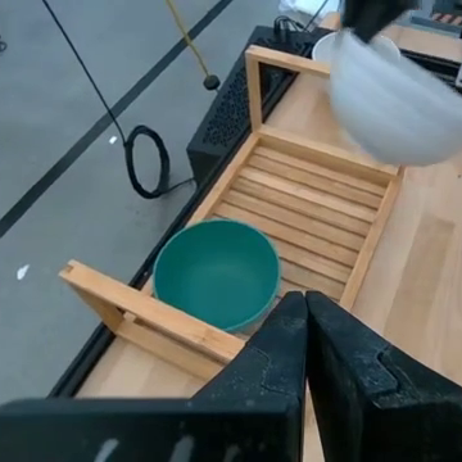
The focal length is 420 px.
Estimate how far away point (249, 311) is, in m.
0.513
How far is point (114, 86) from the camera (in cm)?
211.4
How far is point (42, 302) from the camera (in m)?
1.464
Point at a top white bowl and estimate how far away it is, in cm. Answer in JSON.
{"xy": [406, 117], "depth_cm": 32.1}
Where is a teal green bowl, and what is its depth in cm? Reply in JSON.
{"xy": [218, 261], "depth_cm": 55.3}
